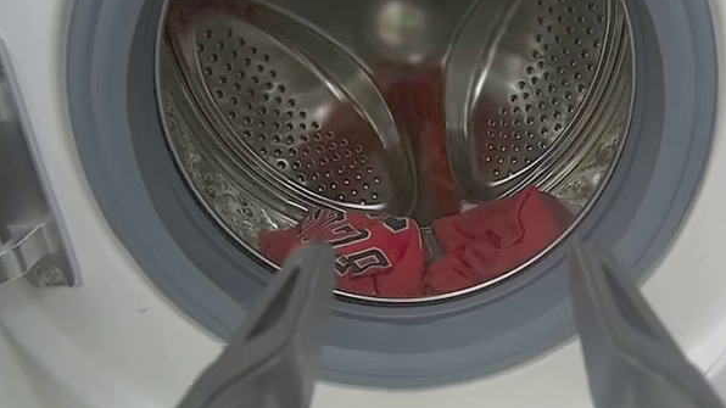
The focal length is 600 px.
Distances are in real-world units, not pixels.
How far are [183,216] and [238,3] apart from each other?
367 millimetres

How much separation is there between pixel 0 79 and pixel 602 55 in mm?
584

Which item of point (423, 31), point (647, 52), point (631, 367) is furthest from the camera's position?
point (423, 31)

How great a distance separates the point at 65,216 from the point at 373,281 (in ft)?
0.952

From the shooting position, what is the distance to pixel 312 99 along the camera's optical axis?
0.732 metres

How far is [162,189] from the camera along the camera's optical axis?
378 mm

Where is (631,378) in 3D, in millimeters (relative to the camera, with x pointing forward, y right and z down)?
(71, 34, 22)

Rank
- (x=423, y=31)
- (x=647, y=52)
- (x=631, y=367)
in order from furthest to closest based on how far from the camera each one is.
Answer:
(x=423, y=31)
(x=647, y=52)
(x=631, y=367)

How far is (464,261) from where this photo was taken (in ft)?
1.972

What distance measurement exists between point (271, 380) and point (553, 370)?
34.6 cm

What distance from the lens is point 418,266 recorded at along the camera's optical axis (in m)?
0.595

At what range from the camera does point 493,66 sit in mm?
699

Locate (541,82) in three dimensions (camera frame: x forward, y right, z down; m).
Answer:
(0.706, 0.214, -0.149)

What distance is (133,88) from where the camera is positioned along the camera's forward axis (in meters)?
0.336

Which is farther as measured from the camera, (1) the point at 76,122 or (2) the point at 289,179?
(2) the point at 289,179

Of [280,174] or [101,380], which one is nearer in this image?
[101,380]

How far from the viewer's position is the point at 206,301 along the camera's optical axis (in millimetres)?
378

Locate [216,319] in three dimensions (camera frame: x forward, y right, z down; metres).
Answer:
(0.382, -0.089, 0.071)

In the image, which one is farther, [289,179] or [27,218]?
[289,179]

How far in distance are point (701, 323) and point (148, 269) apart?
0.346 metres

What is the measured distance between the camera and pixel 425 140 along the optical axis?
0.738 meters

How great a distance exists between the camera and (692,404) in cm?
6.3

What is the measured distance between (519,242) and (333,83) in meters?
0.299
